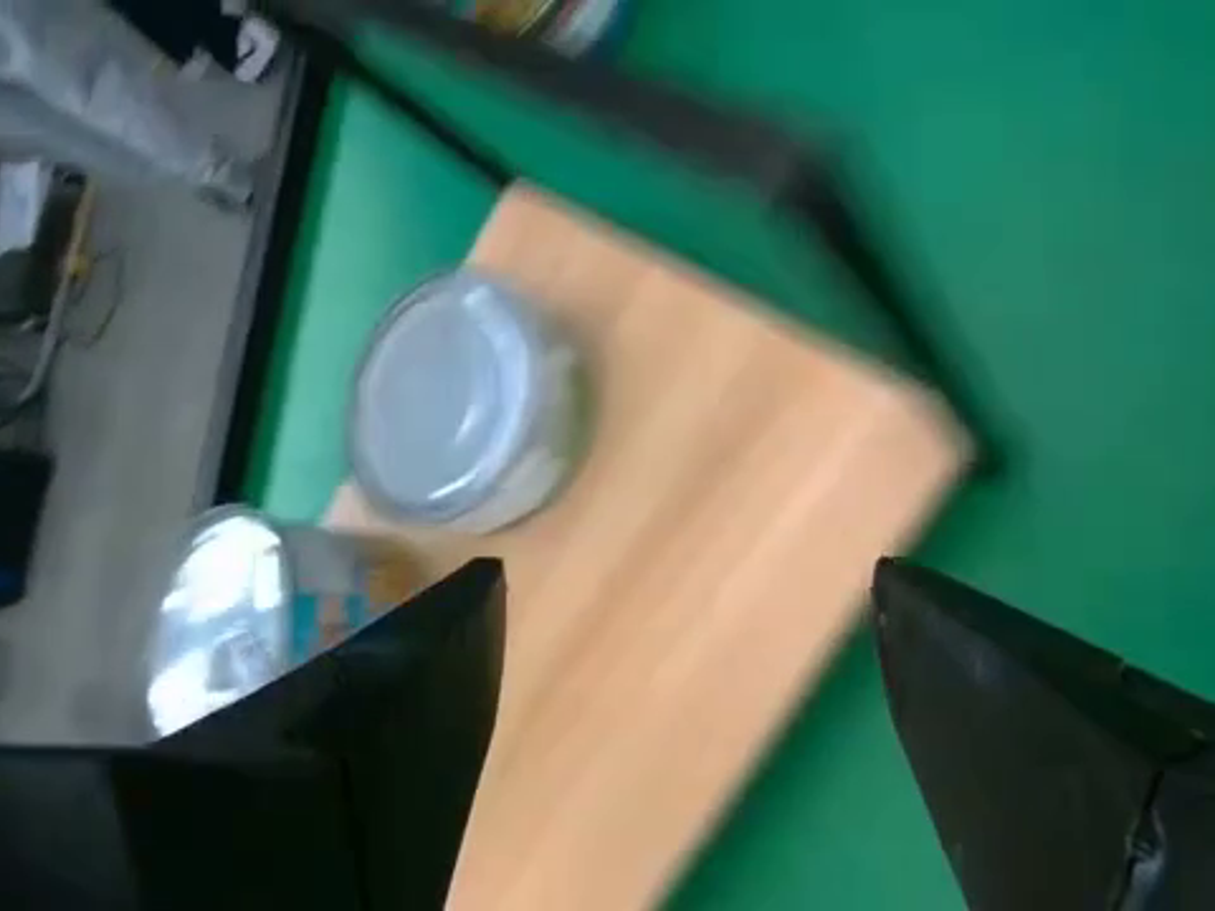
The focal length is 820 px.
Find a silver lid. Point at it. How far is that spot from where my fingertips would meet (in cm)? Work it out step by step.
Where the fingertips would meet: at (680, 604), depth ≈ 11.0 cm
Silver lid: at (449, 401), depth ≈ 26.2 cm
Forward = object depth - fingertip depth = 26.2 - 11.0 = 15.2 cm
Right of the fingertips ≈ -6.0 cm
Down from the fingertips ≈ -3.8 cm
Straight-line distance = sqrt(forward^2 + right^2 + down^2) = sqrt(15.2^2 + (-6.0)^2 + (-3.8)^2) = 16.8 cm
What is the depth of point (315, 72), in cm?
47.1
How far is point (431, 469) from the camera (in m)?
0.260
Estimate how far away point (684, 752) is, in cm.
23.0
